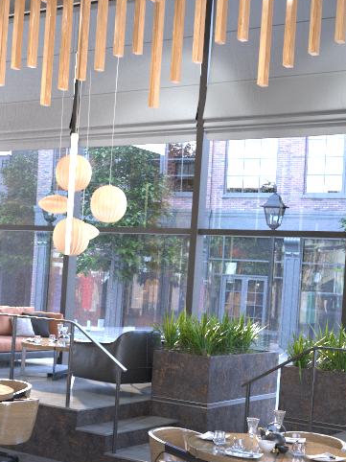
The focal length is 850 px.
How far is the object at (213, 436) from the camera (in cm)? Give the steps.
Edges: (196, 435), (230, 436)
Physical size: about 24.1 cm
Size in pixels = sqrt((230 - 196)^2 + (436 - 435)^2) = 34 px
Distance = focal length * physical size / size in pixels = 850 * 24.1 / 34 = 602.5 cm
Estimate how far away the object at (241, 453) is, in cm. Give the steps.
Edges: (214, 450), (262, 455)
Physical size: about 31.1 cm
Size in pixels = sqrt((262 - 214)^2 + (455 - 450)^2) = 48 px
Distance = focal length * physical size / size in pixels = 850 * 31.1 / 48 = 550.7 cm
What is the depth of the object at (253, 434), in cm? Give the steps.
Edges: (253, 417), (253, 452)
Physical size: about 22.7 cm
Size in pixels = 452 - 417 = 35 px
Distance = focal length * physical size / size in pixels = 850 * 22.7 / 35 = 551.3 cm
